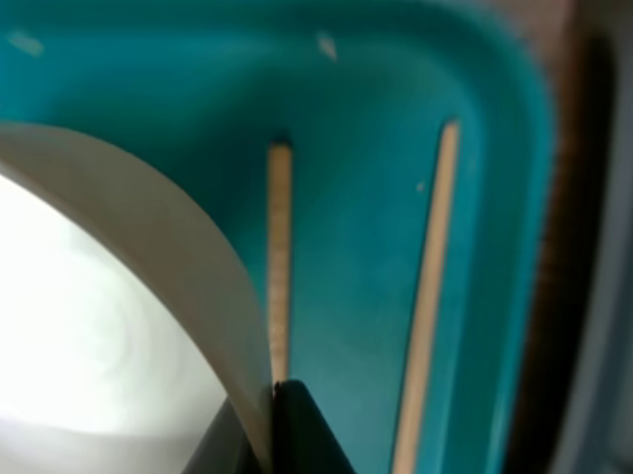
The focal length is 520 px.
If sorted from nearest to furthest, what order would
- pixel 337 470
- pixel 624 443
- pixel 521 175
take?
1. pixel 337 470
2. pixel 624 443
3. pixel 521 175

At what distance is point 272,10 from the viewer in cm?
14.0

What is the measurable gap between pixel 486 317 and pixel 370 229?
1.79 inches

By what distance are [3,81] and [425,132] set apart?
132 mm

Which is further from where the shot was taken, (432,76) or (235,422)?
(432,76)

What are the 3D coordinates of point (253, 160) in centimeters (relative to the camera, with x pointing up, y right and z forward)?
(2.4, -2.0, 15.8)

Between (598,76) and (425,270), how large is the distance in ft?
0.232

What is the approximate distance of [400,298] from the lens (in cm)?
17.1

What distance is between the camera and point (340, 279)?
0.169 metres

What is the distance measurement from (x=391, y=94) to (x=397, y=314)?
0.071 m

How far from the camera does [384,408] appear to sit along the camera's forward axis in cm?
18.3

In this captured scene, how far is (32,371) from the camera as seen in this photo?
0.404ft

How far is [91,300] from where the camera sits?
0.390 ft

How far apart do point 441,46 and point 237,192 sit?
0.073m

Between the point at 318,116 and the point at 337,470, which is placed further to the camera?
the point at 318,116

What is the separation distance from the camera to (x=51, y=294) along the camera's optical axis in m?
0.117

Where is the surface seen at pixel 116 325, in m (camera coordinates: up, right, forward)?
(-0.021, -0.048, 0.121)

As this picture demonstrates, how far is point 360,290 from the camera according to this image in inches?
6.71

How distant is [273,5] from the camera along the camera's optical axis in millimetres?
139

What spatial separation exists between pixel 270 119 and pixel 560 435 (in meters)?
0.122

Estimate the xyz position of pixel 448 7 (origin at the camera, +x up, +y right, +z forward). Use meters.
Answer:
(0.059, 0.034, 0.134)

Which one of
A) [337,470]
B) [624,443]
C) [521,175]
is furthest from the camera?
[521,175]
